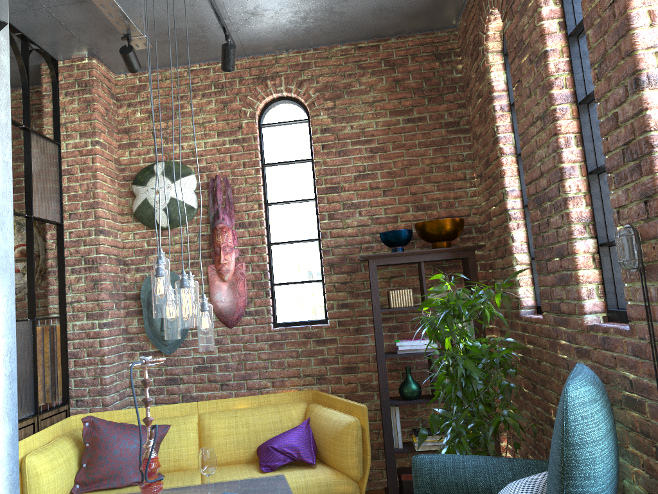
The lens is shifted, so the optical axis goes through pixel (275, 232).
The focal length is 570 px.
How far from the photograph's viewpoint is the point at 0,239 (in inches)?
117

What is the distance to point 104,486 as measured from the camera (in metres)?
3.33

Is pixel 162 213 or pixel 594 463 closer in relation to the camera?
pixel 594 463

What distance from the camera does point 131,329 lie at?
14.1 ft

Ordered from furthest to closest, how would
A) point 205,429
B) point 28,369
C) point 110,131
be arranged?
point 110,131
point 205,429
point 28,369

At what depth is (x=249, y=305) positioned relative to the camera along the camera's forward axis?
165 inches

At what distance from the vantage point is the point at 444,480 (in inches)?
96.1

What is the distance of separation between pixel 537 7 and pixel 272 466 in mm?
2858

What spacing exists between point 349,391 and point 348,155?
1716 millimetres

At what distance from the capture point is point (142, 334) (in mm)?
4304

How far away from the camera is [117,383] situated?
4072mm

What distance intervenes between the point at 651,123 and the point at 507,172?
166 centimetres

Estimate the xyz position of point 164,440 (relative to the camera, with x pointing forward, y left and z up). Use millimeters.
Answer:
(3691, 716, -1354)

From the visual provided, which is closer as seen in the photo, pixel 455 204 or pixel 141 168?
pixel 455 204

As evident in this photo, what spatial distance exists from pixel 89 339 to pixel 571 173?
317 centimetres

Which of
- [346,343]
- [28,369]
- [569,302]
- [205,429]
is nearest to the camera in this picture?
[569,302]

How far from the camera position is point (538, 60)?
2596 mm

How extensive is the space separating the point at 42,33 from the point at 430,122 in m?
2.78

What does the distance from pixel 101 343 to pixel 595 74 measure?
131 inches

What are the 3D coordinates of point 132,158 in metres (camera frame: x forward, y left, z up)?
(4.46, 1.13, 0.58)

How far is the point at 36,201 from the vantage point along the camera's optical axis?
379cm

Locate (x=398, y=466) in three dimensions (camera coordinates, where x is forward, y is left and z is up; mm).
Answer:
(3936, -862, -1622)

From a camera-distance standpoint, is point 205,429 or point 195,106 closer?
point 205,429
